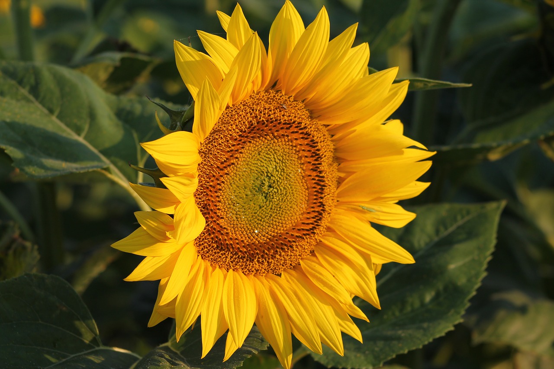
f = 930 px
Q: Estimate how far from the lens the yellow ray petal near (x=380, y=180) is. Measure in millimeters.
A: The camera is 618 millimeters from the yellow ray petal near (x=380, y=180).
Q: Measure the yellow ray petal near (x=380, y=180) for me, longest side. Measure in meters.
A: About 0.07 meters.
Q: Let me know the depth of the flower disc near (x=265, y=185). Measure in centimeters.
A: Approximately 62 centimeters.
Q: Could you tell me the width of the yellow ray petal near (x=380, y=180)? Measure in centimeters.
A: That'd be about 2 centimeters.
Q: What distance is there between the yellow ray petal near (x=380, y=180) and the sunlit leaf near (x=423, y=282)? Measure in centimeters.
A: They're about 12 centimeters apart.
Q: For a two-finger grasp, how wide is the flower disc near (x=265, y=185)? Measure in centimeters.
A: Somewhere near 12 centimeters.
